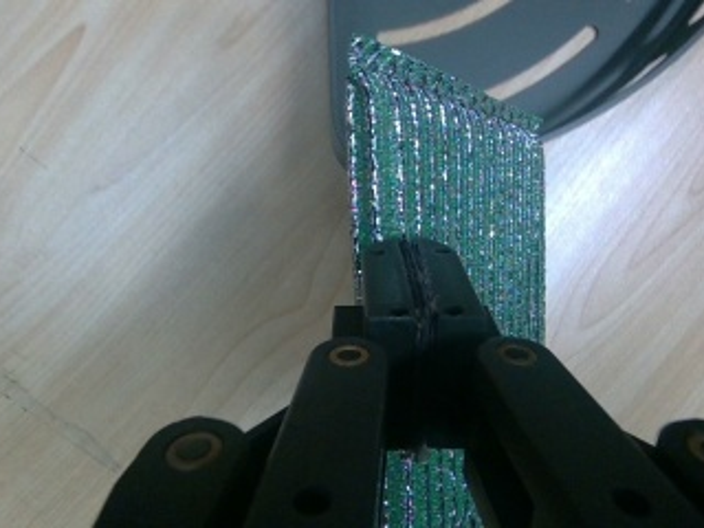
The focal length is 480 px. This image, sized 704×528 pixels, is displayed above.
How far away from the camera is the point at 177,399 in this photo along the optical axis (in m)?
0.234

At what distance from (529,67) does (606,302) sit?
0.125 m

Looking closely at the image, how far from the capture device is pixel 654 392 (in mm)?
246

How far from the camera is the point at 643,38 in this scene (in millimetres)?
232

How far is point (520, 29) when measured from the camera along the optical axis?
230mm

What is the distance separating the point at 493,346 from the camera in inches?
3.01

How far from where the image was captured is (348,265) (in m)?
0.234

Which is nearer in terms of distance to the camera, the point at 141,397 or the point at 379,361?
the point at 379,361

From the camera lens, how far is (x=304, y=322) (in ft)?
0.770

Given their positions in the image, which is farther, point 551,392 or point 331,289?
point 331,289

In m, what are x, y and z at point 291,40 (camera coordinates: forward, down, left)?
(0.226, -0.106, 0.029)

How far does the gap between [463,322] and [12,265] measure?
231mm

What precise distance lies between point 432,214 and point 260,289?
11.6 centimetres

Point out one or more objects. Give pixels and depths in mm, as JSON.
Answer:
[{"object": "green sparkly cloth", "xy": [445, 188], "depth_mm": 150}]

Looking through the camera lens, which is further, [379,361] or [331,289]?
[331,289]

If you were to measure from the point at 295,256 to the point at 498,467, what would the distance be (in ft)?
0.569

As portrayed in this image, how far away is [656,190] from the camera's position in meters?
0.240

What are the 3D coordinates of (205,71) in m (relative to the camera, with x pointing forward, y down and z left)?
(0.225, -0.090, 0.069)
